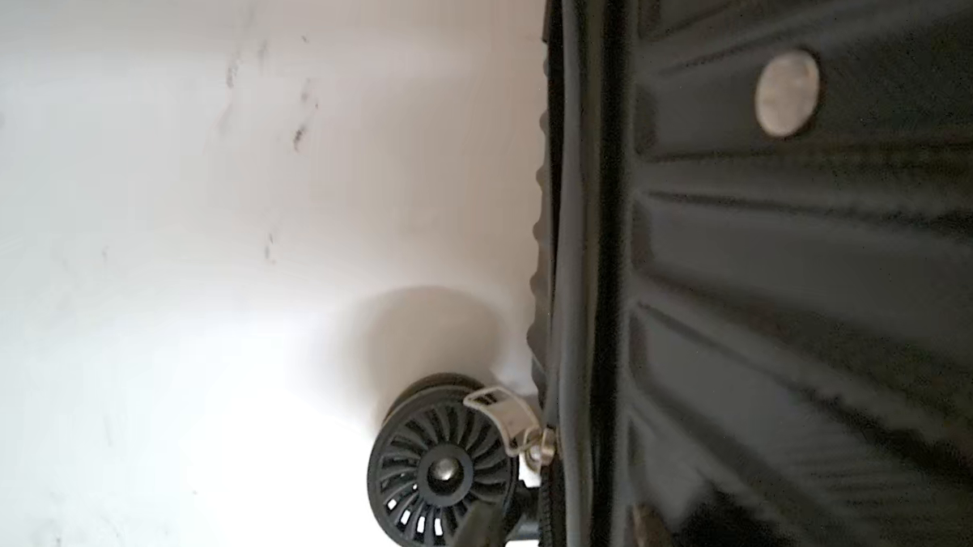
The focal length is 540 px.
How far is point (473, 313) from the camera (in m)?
0.229
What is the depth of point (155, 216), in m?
0.193
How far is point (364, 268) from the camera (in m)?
0.215
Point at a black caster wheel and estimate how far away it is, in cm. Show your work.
Pixel: (441, 467)
Edge pixels: (373, 514), (489, 419)
Size in the image = sqrt((489 - 373)^2 + (514 - 419)^2) = 150 px
Actual size: about 5.1 cm
Distance from the camera = focal length * actual size / size in the image = 540 * 5.1 / 150 = 18.4 cm
